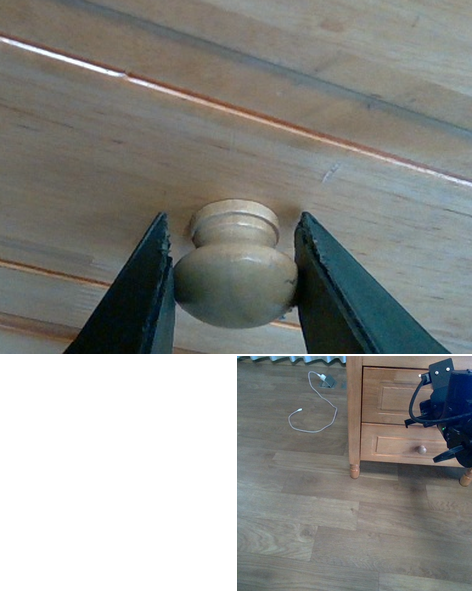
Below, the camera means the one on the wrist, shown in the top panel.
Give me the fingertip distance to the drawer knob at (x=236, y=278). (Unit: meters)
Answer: 0.016 meters
